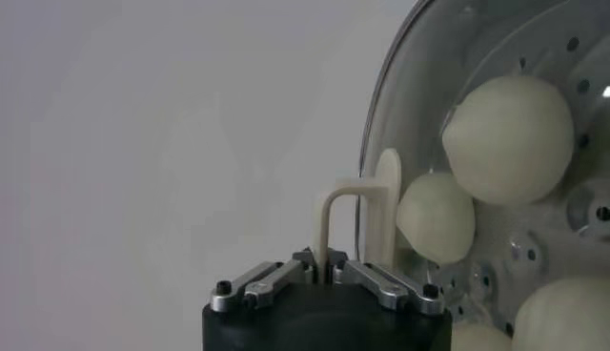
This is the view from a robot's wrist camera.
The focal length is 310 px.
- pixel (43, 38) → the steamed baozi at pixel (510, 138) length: 52.1 cm
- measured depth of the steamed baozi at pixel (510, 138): 17.3 cm
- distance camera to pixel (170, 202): 44.4 cm
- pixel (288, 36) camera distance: 43.0 cm
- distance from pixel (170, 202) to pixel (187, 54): 20.4 cm
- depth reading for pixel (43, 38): 39.3 cm
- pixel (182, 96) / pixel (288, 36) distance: 16.6 cm
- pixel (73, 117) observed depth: 41.2 cm
